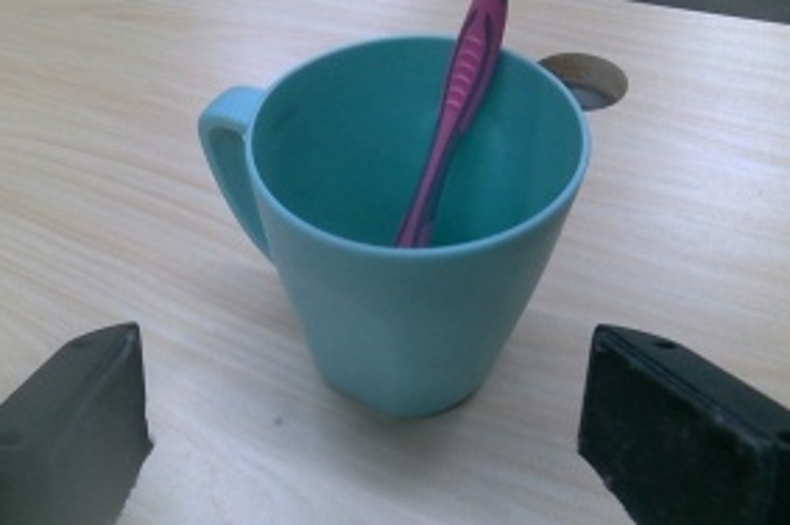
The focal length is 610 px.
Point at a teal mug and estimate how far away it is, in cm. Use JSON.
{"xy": [316, 143], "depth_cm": 19.5}
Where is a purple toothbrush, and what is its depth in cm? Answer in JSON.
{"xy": [481, 37], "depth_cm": 16.4}
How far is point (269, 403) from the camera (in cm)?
22.9
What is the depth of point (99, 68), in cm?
36.9
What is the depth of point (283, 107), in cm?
17.6
